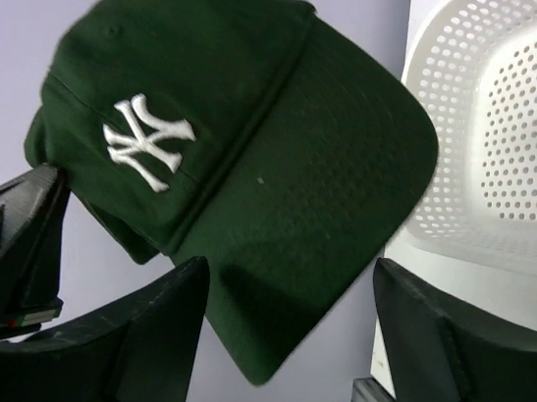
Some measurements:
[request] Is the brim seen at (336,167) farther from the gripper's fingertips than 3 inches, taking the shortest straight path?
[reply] No.
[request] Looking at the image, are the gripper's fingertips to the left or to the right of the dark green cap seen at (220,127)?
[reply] Right.
